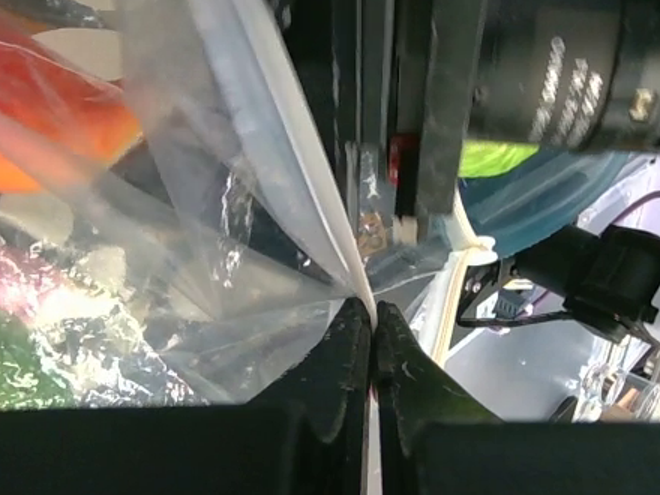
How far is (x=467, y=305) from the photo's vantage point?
1.627 ft

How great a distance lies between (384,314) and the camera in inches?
5.15

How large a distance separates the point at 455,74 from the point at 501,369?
570mm

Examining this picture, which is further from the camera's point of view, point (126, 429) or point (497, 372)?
point (497, 372)

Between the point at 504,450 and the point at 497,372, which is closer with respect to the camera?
the point at 504,450

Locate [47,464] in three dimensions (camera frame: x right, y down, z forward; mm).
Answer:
(-16, 12, 35)

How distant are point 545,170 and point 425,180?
277 millimetres

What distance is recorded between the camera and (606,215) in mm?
671

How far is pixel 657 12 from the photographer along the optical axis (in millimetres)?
124

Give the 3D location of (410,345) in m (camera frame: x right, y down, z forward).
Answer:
(0.015, 0.018, 0.109)

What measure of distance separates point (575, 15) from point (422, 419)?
100mm

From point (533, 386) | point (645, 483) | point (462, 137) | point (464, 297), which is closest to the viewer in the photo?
point (645, 483)

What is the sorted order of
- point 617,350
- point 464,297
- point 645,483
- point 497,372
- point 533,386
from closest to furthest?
point 645,483, point 464,297, point 497,372, point 533,386, point 617,350

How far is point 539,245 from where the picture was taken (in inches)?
19.52

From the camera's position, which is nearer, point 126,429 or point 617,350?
point 126,429

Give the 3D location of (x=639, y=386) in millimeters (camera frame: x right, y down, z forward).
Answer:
(609, 274, 1101)

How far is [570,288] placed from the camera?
473 mm

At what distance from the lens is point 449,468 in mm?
33

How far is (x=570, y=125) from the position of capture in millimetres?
139

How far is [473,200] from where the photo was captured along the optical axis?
35.9 cm

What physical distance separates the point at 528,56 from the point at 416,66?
29 millimetres

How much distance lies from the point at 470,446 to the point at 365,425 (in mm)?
58

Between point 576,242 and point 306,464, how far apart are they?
485 mm
